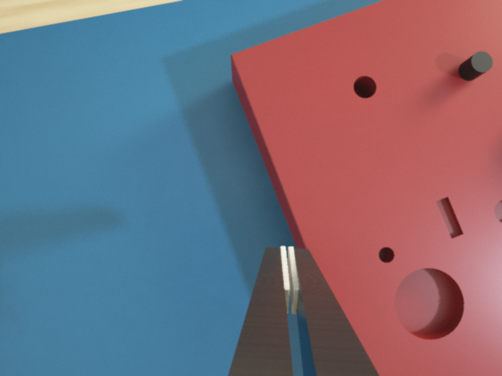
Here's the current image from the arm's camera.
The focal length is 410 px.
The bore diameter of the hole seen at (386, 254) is 0.7 cm.
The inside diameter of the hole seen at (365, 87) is 1.1 cm.
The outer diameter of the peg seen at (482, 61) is 1.0 cm.
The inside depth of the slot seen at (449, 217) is 0.3 cm.
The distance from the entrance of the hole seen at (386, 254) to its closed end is 1.0 cm.
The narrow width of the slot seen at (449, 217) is 0.6 cm.
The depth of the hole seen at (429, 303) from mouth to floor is 0.8 cm.
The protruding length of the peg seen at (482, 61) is 1.1 cm.
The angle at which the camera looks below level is 85°.
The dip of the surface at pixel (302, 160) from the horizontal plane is 0°.
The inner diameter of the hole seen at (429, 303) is 3.1 cm.
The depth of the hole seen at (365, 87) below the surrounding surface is 1.9 cm.
